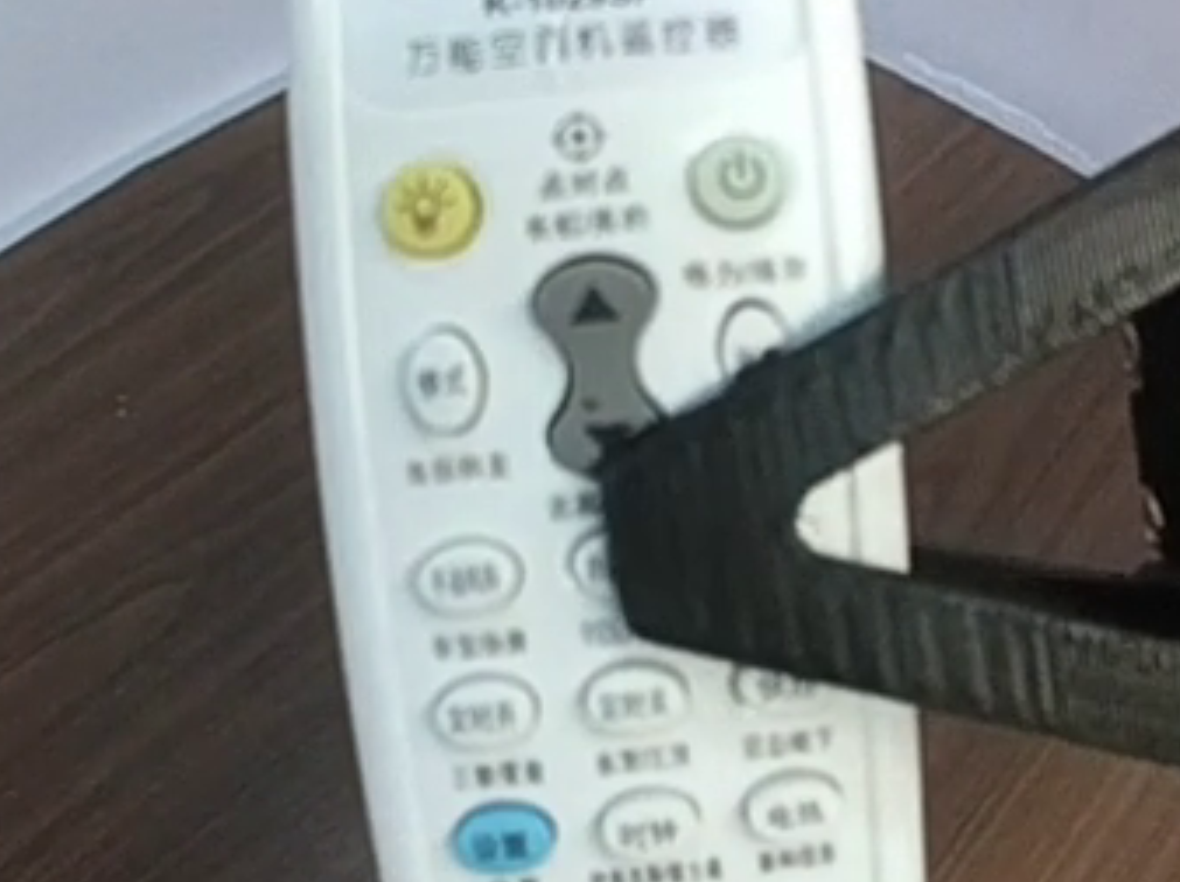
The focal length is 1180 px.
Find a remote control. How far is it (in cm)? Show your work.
Location: (572, 162)
Endpoints: (306, 331), (882, 281)
Size in the image = sqrt((882 - 306)**2 + (331 - 281)**2) = 578 px
Real size ~ 4.7 cm
Distance = focal length * real size / size in the image = 1180 * 4.7 / 578 = 9.6 cm
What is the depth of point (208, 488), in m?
0.448
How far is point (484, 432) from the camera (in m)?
0.093
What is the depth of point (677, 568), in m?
0.090
